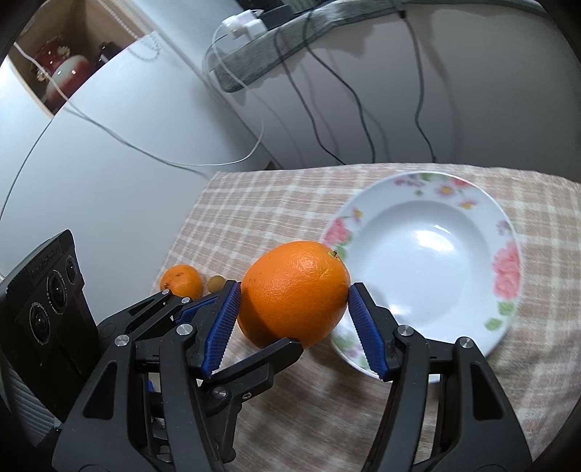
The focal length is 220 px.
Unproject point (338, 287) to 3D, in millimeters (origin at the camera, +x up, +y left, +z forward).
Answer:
(-30, -24, 111)

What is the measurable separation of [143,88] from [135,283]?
0.415m

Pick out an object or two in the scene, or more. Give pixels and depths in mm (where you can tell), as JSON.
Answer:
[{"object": "mandarin", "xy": [181, 281], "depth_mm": 272}, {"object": "flowered white plate", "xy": [508, 268]}, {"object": "large orange", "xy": [293, 290], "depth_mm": 105}]

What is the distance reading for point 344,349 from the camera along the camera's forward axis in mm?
143

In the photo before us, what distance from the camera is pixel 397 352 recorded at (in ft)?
0.213

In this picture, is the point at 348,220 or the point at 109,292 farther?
the point at 109,292

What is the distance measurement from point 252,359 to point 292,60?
17.33 inches

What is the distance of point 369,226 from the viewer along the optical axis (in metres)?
0.201

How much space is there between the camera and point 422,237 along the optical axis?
0.178 m

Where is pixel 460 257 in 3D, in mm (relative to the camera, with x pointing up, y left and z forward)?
(-24, -141, 148)

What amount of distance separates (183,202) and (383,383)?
485 mm

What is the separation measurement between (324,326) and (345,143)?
45.5 centimetres

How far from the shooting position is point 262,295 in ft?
0.360

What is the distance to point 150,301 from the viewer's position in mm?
144

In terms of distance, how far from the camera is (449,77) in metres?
0.224

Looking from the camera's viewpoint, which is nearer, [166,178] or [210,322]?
[210,322]

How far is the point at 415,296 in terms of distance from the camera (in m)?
0.158

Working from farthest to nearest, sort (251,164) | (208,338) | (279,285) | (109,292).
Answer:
(251,164) > (109,292) > (279,285) > (208,338)
